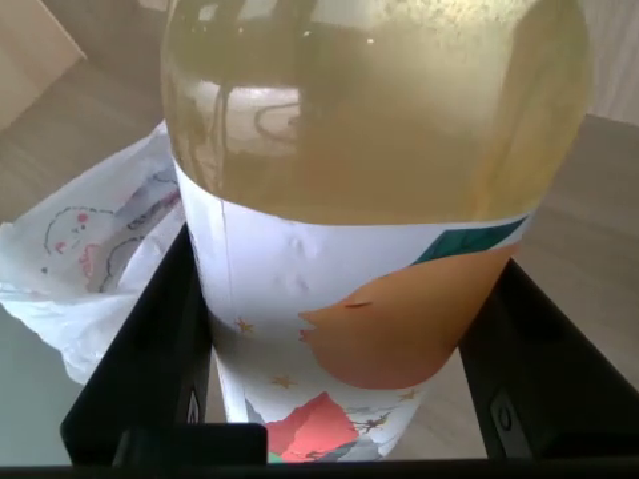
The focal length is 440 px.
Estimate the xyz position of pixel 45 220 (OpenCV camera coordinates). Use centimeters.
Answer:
(-28.7, -2.0, 43.3)

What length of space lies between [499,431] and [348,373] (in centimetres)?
3.0

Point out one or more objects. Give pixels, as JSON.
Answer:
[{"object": "bottle", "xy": [376, 214]}]

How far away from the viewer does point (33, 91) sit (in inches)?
27.15

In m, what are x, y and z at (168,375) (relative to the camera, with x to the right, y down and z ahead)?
(-0.025, 0.023, 0.071)

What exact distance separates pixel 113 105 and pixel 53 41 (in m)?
0.18

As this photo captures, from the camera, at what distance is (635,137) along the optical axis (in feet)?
1.38

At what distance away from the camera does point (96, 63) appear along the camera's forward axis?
720mm

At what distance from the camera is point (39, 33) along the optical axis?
65.9cm

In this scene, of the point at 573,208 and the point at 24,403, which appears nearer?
the point at 573,208

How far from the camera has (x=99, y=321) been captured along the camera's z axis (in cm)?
32.1

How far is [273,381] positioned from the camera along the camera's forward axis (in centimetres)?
9.5

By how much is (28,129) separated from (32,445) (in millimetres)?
986

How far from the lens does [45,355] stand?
1311 millimetres

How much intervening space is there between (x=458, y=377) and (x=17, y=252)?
0.42 meters

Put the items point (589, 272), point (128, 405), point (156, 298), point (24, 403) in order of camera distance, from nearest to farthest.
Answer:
point (128, 405) → point (156, 298) → point (589, 272) → point (24, 403)

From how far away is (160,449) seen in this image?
5.9cm

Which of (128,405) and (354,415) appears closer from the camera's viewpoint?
(128,405)
